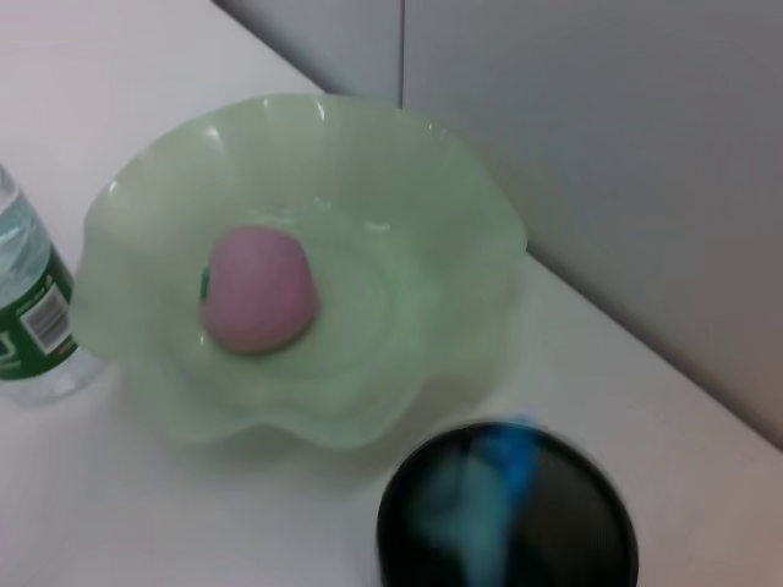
* **the peach at (257, 290) width:** 5.6 centimeters
* **proximity winner the blue scissors at (502, 472) vs the peach at (257, 290):** the blue scissors
